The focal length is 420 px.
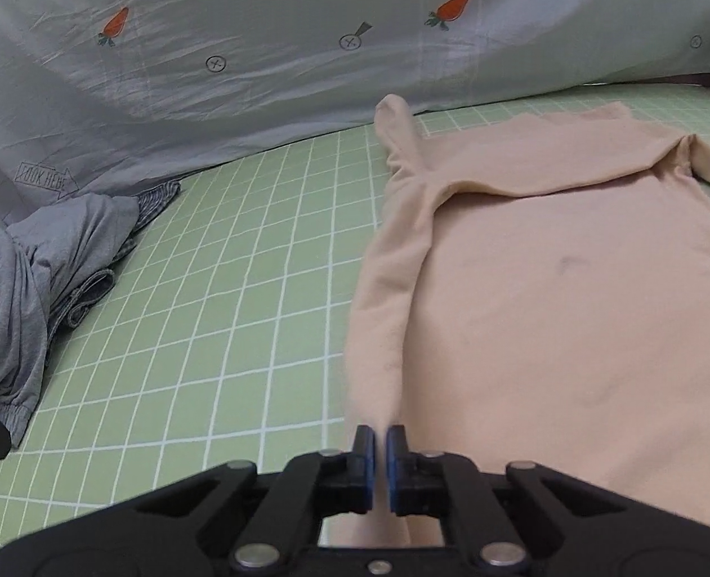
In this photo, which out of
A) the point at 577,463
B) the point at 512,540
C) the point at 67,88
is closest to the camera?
the point at 512,540

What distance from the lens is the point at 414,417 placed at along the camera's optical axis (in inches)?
7.40

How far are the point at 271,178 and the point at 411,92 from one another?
0.223 meters

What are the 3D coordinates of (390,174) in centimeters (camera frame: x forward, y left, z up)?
(42.5, -3.6, 11.9)

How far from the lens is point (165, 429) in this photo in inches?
9.94

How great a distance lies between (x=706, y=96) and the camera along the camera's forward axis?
455 millimetres

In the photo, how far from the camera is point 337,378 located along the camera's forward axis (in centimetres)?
24.7

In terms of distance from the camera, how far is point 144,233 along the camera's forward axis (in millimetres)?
516

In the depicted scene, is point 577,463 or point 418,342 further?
point 418,342

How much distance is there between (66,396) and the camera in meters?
0.312

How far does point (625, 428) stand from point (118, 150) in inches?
29.85

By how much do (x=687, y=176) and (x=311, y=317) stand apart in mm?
358

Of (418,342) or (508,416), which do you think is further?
(418,342)

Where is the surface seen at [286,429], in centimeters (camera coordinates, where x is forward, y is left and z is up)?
(22.8, 4.0, -8.0)

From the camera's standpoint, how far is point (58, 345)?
38.1cm

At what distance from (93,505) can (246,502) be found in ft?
0.774

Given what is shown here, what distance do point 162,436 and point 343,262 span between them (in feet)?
0.618

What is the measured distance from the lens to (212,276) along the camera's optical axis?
0.375 m

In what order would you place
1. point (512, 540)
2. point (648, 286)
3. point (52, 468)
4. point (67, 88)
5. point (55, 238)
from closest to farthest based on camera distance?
point (512, 540), point (648, 286), point (52, 468), point (55, 238), point (67, 88)

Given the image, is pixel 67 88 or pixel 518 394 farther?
pixel 67 88

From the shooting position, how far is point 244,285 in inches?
13.66

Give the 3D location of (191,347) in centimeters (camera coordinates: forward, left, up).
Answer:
(30.8, 12.8, -4.3)

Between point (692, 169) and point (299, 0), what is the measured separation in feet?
1.602
